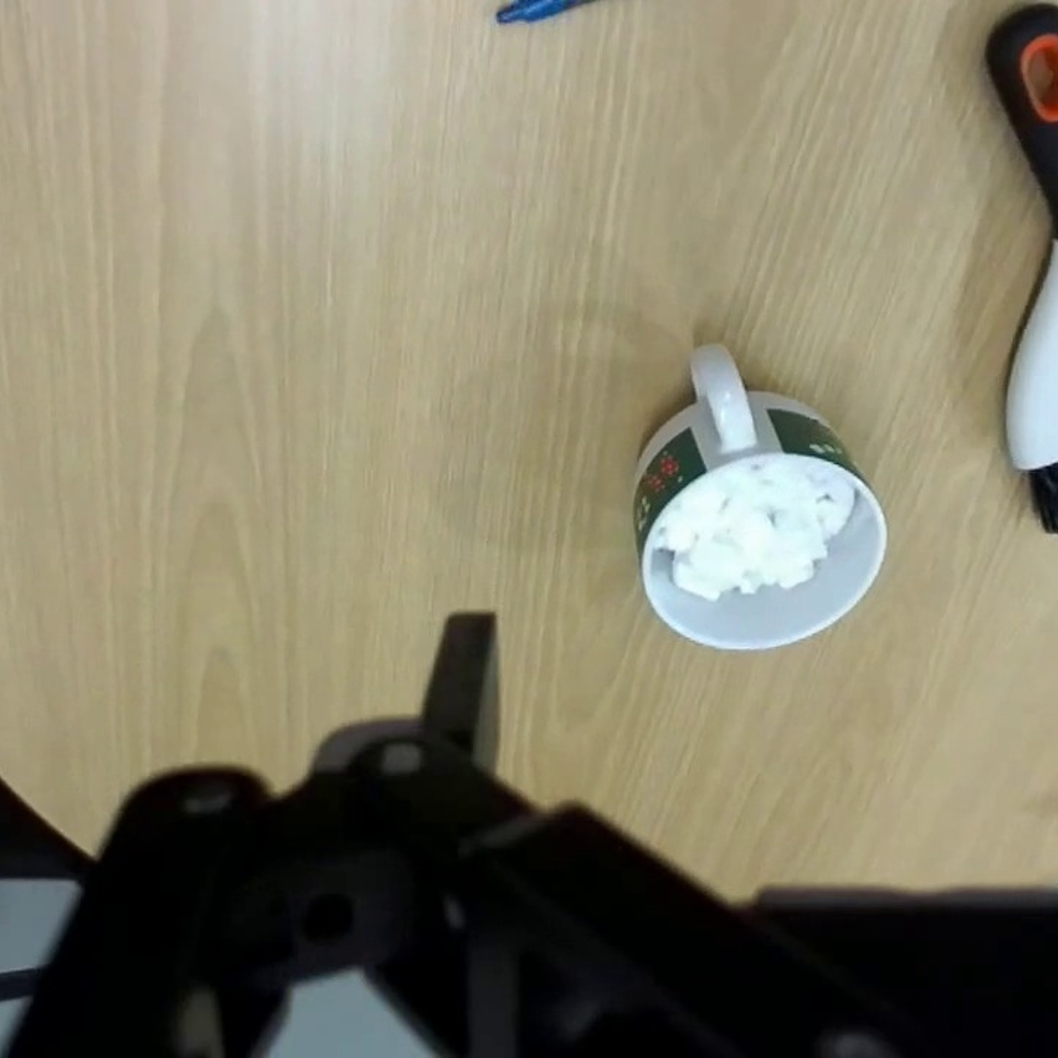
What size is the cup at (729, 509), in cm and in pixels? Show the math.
True size ≈ 13.6 cm
Edge pixels: (645, 450), (857, 600)
Size in pixels = √((857 − 645)² + (600 − 450)²) = 260 px
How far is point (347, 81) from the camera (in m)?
0.464
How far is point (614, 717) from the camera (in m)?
0.709
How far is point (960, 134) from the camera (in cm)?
50.0
